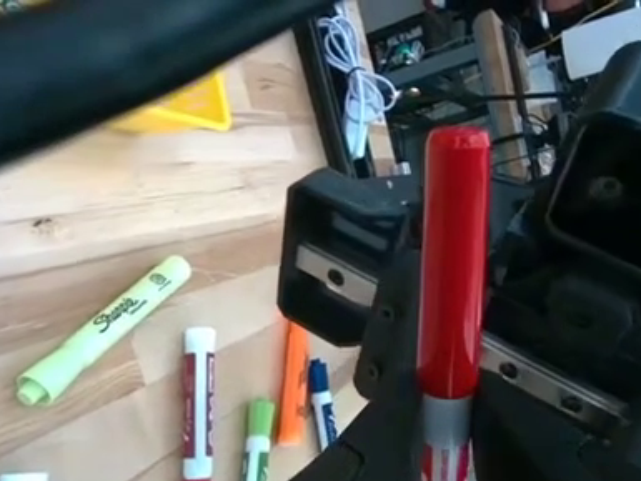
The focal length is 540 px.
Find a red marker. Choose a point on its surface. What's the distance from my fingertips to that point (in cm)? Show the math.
Where the fingertips would meet: at (449, 398), depth ≈ 11.0 cm
Red marker: at (457, 147), depth ≈ 8.5 cm
Forward = object depth − fingertip depth = 8.5 − 11.0 = -2.5 cm
Right of the fingertips ≈ -0.1 cm
Down from the fingertips ≈ -4.4 cm
Total distance = √(forward² + right² + down²) = √((-2.5)² + (-0.1)² + (-4.4)²) = 5.1 cm
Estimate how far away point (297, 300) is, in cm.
18.9
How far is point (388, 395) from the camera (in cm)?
9.2
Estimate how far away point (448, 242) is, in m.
0.090
